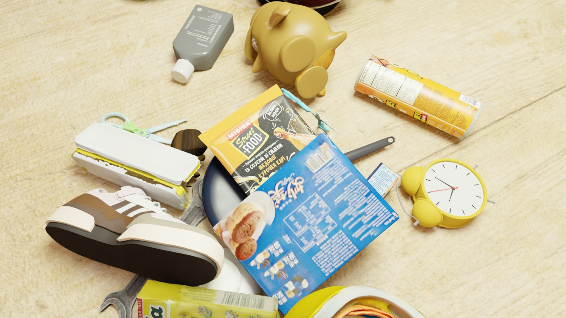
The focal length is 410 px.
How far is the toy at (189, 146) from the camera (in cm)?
69.0
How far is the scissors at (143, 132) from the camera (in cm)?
73.0
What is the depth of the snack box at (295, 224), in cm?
57.1
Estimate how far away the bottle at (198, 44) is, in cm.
81.3
